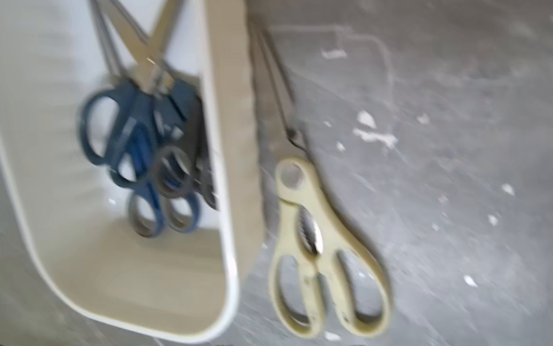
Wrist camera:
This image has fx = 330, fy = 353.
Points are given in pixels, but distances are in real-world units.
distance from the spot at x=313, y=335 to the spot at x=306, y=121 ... 15 cm
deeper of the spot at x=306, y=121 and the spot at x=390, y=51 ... the spot at x=306, y=121
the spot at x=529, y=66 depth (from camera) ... 16 cm
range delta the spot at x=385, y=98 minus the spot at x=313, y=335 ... -6 cm
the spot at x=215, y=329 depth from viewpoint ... 19 cm
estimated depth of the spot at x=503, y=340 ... 20 cm
